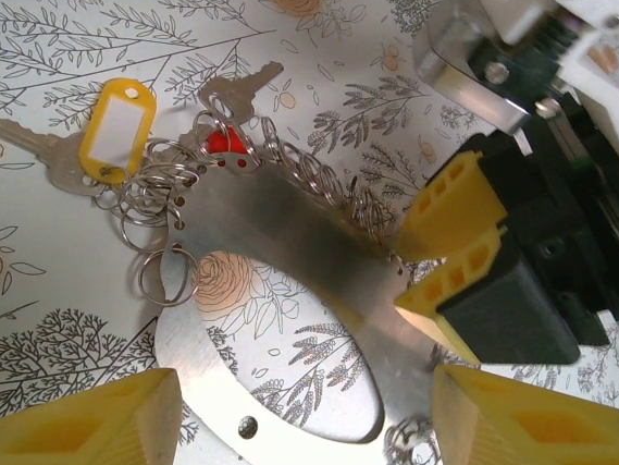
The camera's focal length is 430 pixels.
Q1. When you look at this photo, can you tell me which of the two, the spot at (462, 157) or the spot at (24, 217), is positioned farther away from the camera that took it? Answer in a sentence.
A1. The spot at (462, 157) is the more distant one.

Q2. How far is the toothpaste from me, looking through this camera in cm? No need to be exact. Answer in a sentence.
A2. I can't spot any toothpaste.

Q3. At which pixel can you see the yellow tag, and how far away, in cm?
A3. (115, 132), 17cm

